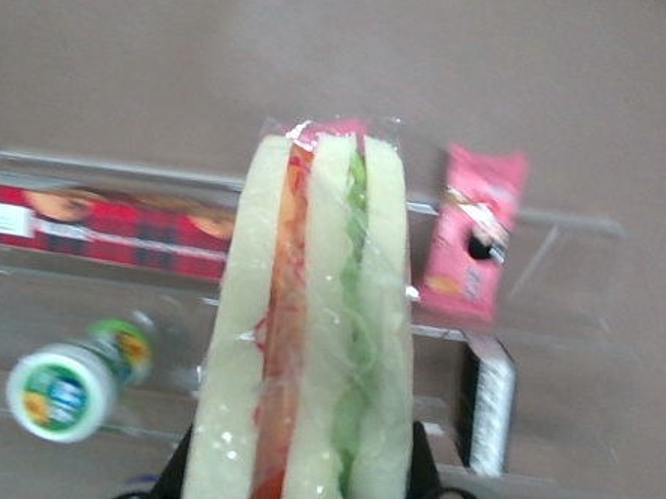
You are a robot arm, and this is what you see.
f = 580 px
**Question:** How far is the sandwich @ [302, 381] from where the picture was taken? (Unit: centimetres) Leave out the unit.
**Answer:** 12.7

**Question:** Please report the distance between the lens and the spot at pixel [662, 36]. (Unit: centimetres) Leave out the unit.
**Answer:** 44.6

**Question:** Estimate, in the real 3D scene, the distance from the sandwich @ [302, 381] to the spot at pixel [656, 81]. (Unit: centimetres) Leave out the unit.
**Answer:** 44.9

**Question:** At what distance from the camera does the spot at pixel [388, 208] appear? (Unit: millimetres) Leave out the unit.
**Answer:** 172

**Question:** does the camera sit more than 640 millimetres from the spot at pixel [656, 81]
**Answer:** nope

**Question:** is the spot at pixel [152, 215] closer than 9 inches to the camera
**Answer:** nope

